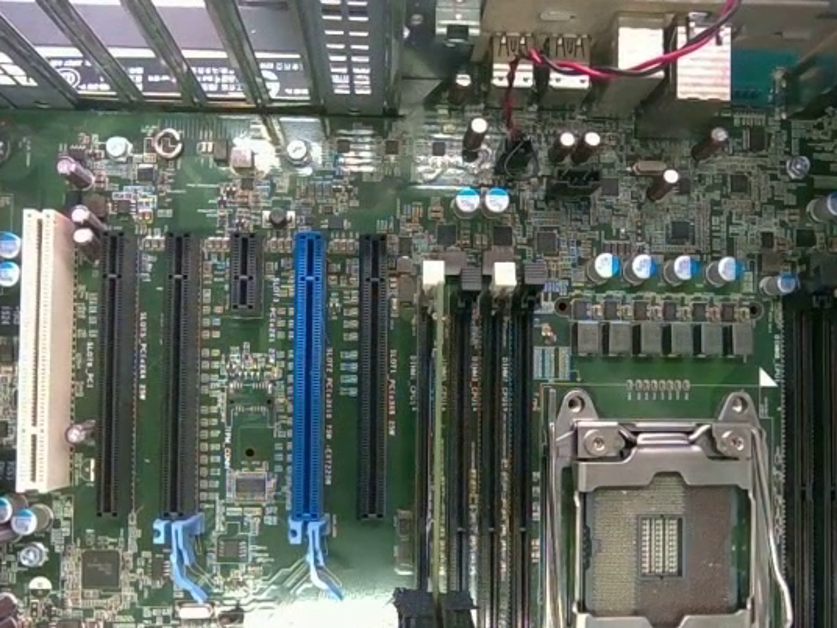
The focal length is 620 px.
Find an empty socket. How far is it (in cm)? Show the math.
Location: (672, 539)
Opposite edges: (572, 534), (775, 538)
Size in the image = sqrt((775 - 572)^2 + (538 - 534)^2) = 203 px
Physical size: about 6.9 cm
Depth = focal length * physical size / size in the image = 620 * 6.9 / 203 = 21.1 cm
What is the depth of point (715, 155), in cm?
20.9
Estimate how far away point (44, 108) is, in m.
0.199
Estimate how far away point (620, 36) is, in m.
0.180
